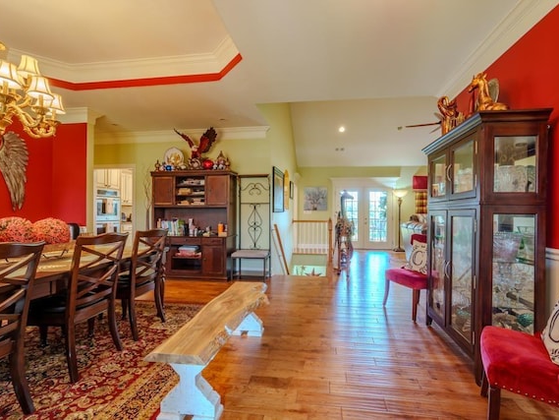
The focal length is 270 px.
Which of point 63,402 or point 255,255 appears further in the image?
point 255,255

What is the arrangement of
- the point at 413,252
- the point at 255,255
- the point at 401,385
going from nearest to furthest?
the point at 401,385 → the point at 413,252 → the point at 255,255

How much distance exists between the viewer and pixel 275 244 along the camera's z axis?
5.33 m

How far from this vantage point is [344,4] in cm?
206

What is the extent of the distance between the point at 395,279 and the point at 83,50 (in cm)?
442

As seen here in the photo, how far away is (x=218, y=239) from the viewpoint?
4554mm

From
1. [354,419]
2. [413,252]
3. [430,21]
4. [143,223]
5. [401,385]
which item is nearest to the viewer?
[354,419]

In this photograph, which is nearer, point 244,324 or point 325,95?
point 244,324

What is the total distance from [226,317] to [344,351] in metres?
1.06

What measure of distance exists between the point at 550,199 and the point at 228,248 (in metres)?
4.02

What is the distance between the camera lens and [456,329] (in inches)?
84.8

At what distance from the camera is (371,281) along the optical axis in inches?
179

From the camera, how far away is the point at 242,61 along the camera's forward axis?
285 centimetres

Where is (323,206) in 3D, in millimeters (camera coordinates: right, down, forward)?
(1439, -127, 8763)

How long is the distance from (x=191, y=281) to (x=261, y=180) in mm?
2124

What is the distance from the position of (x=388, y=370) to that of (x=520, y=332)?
2.84 ft

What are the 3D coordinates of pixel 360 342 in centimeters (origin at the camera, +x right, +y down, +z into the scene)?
(72, 118, 240)

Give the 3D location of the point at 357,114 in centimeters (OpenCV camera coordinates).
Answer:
(187, -228, 648)

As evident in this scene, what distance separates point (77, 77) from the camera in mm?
3651

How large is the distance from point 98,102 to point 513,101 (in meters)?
4.93

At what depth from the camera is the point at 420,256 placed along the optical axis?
3.04 metres

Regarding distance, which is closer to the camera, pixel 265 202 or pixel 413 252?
pixel 413 252

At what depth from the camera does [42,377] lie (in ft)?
6.27
